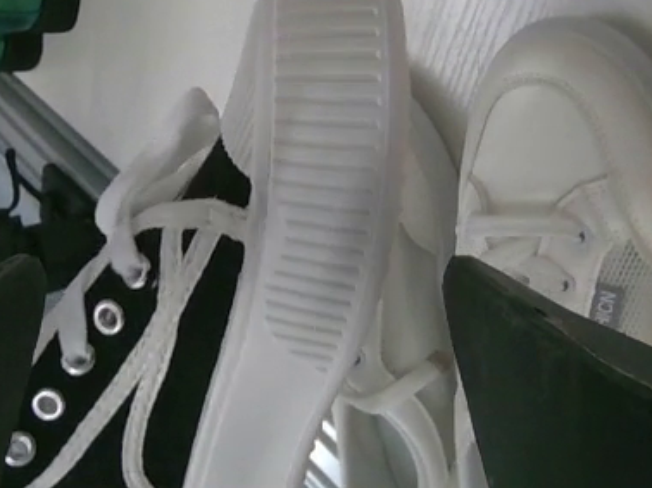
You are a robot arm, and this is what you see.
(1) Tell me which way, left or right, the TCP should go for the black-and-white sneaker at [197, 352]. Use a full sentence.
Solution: Horizontally, the black-and-white sneaker at [197, 352] is offset from the gripper to the left.
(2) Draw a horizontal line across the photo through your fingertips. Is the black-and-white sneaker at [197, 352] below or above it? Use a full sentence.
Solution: The black-and-white sneaker at [197, 352] appears below the fingertips in the photo.
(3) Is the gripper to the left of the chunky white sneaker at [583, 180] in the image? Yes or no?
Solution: yes
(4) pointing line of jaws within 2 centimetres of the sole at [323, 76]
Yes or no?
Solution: no
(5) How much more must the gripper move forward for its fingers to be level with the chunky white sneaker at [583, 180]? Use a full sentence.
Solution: Depth-wise, along the approach, the chunky white sneaker at [583, 180] lies in front of the fingers by 7 centimetres.
